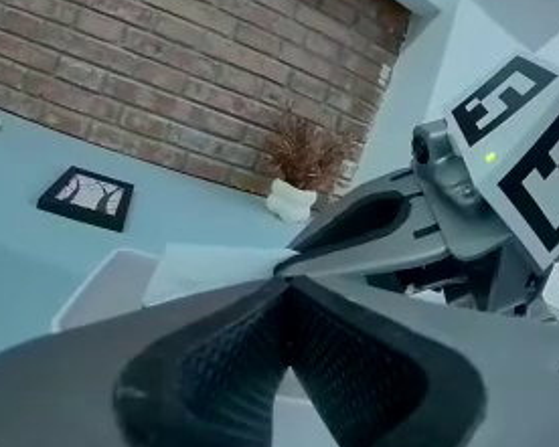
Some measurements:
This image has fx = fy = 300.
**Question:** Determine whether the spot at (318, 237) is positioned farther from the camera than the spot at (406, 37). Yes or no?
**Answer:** No.

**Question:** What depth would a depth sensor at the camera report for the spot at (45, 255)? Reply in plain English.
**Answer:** About 27.6 cm.

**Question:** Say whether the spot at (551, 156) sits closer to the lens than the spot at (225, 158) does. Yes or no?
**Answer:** Yes.

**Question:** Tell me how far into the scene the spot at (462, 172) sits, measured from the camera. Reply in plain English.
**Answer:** About 14.5 cm.

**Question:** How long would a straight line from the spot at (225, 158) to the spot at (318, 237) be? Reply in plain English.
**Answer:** They're about 61.0 cm apart.

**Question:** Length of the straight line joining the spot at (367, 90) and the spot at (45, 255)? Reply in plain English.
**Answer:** Close to 84.2 cm.

